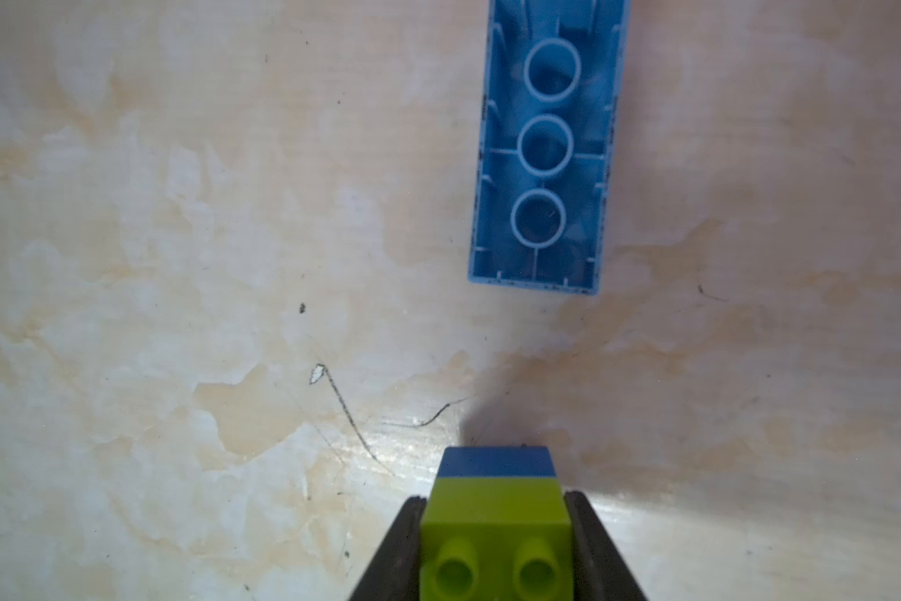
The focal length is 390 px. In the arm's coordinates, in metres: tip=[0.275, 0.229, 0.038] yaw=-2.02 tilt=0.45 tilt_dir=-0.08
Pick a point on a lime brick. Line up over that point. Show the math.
Lime brick: at (496, 540)
Where the gripper would land: (499, 518)
Offset right in the picture ≈ 0.002 m
Offset up in the picture ≈ 0.005 m (as if seen from straight overhead; perspective puts the point's pixel below the landing spot)
Picture right, in the arm's axes = (cos(yaw), sin(yaw)) = (cos(-2.02), sin(-2.02)) = (-0.434, -0.901)
Picture up, in the arm's axes = (-sin(yaw), cos(yaw)) = (0.901, -0.434)
Move = offset right · picture right + offset up · picture up = 0.002 · (-0.434, -0.901) + 0.005 · (0.901, -0.434) = (0.004, -0.004) m
Target = tip + move = (0.275, 0.229) + (0.004, -0.004) = (0.279, 0.225) m
Distance to move = √(0.004² + (-0.004)²) = 0.006 m
Lined up before the move (within 0.02 m)? 0.006 < 0.02, so yes
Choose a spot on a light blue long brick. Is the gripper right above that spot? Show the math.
Light blue long brick: at (548, 141)
Where the gripper would land: (499, 518)
Offset right in the picture ≈ 0.009 m
Offset up in the picture ≈ 0.087 m
Picture right, in the arm's axes = (cos(yaw), sin(yaw)) = (cos(-2.02), sin(-2.02)) = (-0.434, -0.901)
Picture up, in the arm's axes = (-sin(yaw), cos(yaw)) = (0.901, -0.434)
Move = offset right · picture right + offset up · picture up = 0.009 · (-0.434, -0.901) + 0.087 · (0.901, -0.434) = (0.074, -0.046) m
Target = tip + move = (0.275, 0.229) + (0.074, -0.046) = (0.349, 0.183) m
Distance to move = √(0.074² + (-0.046)²) = 0.087 m
Lined up (within 0.02 m)? 0.087 ≥ 0.02, so no
